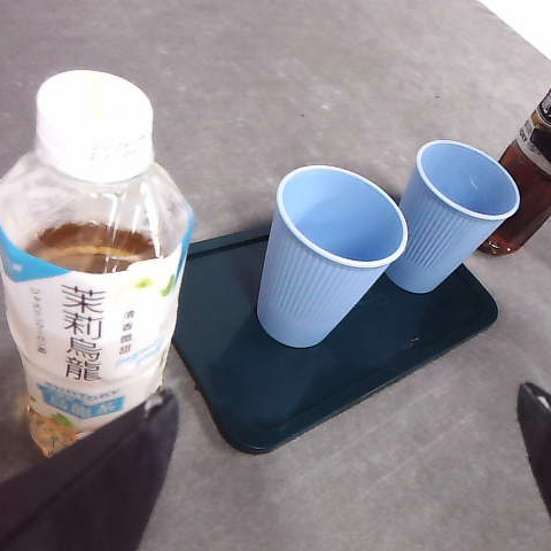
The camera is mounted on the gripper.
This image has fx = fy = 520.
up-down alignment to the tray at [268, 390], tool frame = 12 centimetres down
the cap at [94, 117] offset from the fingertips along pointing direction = 5 centimetres
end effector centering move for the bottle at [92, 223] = 8 centimetres left, then 3 centimetres up
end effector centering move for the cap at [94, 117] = 7 centimetres left, then 6 centimetres up
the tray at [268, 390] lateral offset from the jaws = 5 centimetres left
